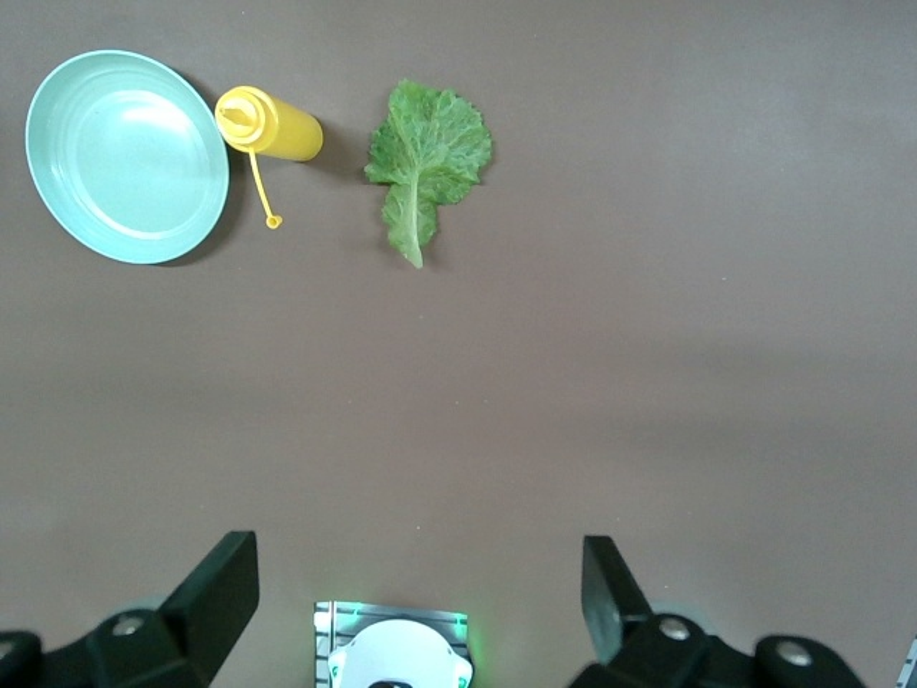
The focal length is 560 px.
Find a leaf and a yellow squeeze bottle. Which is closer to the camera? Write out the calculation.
Leaf: pixel (431, 146), depth ≈ 53.7 cm
Yellow squeeze bottle: pixel (255, 122), depth ≈ 41.0 cm
Comparison: 41.0 < 53.7
Closer: yellow squeeze bottle
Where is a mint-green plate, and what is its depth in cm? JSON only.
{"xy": [125, 149], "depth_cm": 55.6}
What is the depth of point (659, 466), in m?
0.647
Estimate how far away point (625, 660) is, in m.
0.096
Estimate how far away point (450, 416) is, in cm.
63.5
